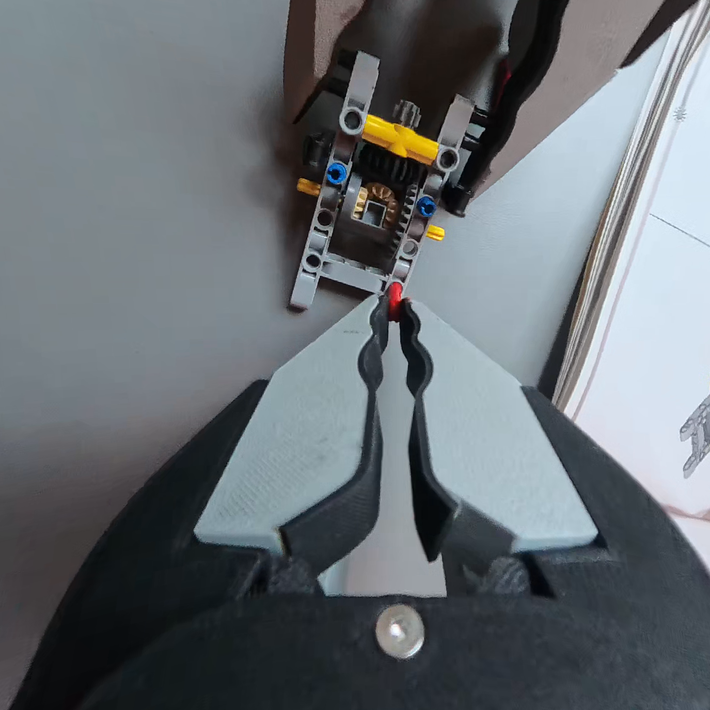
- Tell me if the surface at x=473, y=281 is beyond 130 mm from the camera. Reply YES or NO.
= YES
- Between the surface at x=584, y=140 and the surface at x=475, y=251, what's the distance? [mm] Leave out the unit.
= 64
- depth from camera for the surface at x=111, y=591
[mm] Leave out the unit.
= 62
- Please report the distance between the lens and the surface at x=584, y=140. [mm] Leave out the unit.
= 159
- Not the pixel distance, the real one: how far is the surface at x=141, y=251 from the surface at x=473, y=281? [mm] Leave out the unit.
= 128
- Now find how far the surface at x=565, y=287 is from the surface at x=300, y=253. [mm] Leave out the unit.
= 113
